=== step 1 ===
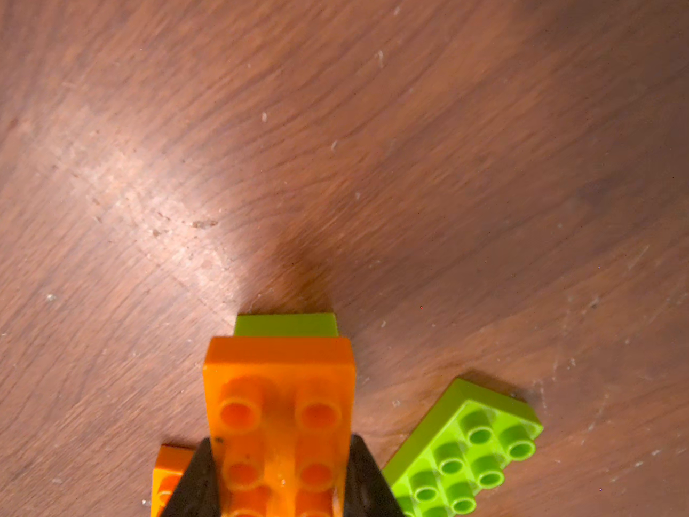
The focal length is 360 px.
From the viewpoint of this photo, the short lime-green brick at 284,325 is 109 mm away.
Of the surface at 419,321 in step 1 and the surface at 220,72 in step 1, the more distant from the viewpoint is the surface at 419,321 in step 1.
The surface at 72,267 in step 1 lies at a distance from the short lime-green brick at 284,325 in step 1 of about 67 mm.
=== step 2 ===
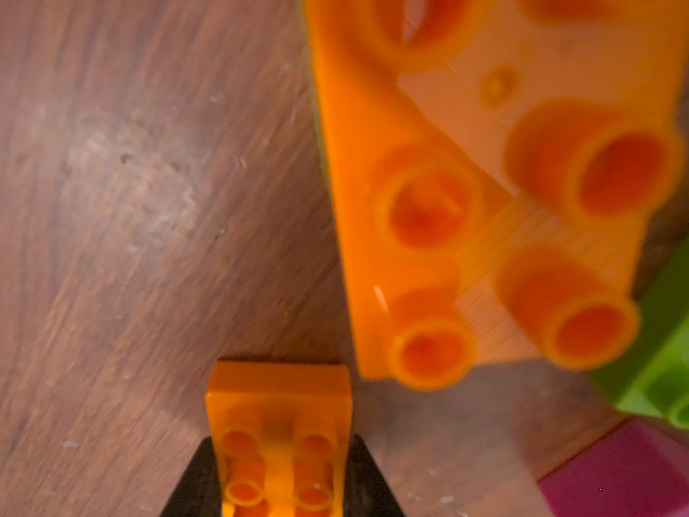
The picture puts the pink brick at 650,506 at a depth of 93 mm.
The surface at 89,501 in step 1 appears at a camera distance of 145 mm.
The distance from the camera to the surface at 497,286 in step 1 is 119 mm.
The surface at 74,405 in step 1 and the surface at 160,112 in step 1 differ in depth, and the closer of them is the surface at 160,112 in step 1.
